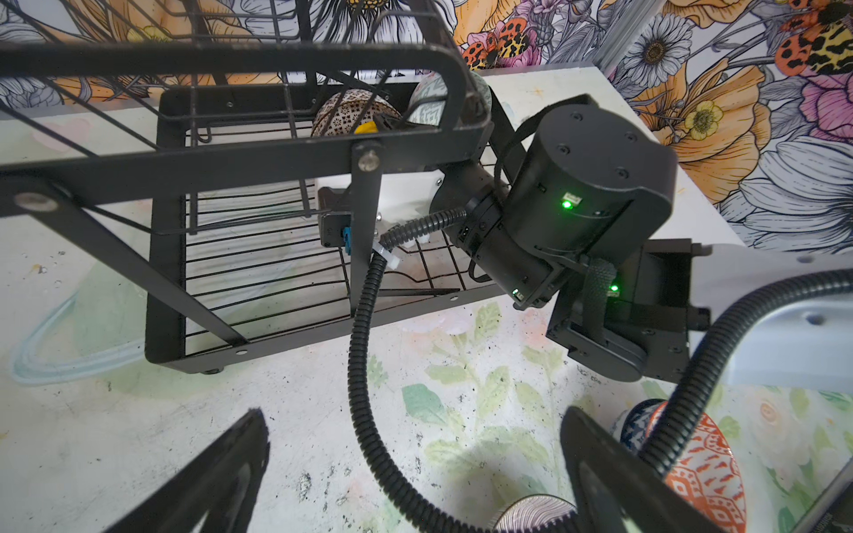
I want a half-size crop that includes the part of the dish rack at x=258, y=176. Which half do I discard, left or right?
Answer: right
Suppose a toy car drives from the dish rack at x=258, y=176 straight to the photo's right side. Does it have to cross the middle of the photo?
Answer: yes
